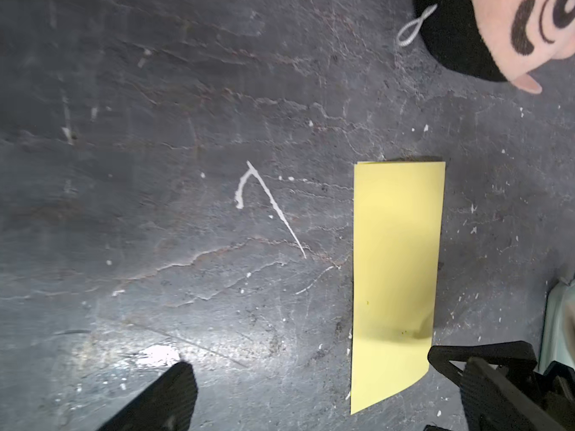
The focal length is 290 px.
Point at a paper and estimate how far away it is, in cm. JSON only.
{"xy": [396, 190], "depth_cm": 23.1}
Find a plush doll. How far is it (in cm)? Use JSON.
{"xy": [496, 25], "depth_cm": 17.0}
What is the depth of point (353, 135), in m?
0.197
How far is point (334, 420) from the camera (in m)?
0.233
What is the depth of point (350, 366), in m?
0.233
